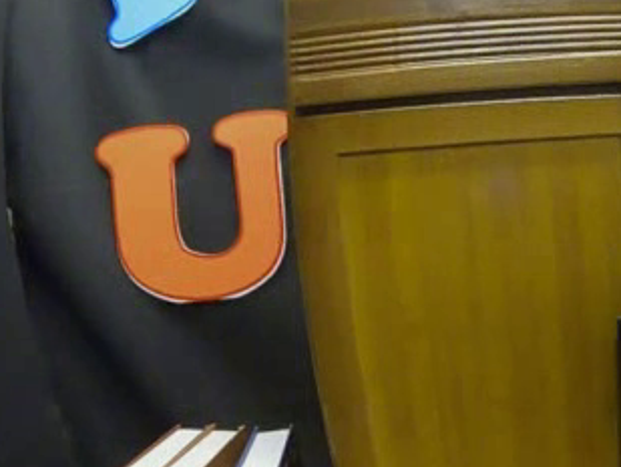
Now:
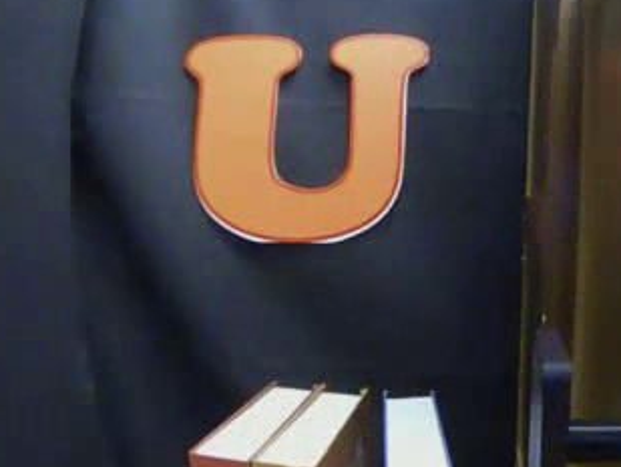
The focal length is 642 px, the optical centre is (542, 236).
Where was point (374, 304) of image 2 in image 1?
[281, 347]
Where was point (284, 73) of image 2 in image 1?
[177, 156]
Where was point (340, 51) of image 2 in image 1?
[220, 130]
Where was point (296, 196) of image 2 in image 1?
[203, 261]
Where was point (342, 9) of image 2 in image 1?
[218, 89]
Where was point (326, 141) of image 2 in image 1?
[220, 211]
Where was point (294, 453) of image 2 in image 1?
out of view
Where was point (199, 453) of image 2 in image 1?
out of view
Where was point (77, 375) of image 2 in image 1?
[54, 425]
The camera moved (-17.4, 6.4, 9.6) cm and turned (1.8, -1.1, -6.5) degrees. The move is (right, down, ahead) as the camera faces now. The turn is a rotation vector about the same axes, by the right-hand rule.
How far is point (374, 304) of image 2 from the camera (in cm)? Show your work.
Same point in image 1: (281, 347)
Lens distortion: too large to triangulate
Depth by eye ≈ 76.7 cm
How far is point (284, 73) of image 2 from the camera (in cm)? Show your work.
Same point in image 1: (177, 156)
Lens distortion: too large to triangulate
Depth by eye ≈ 72.8 cm
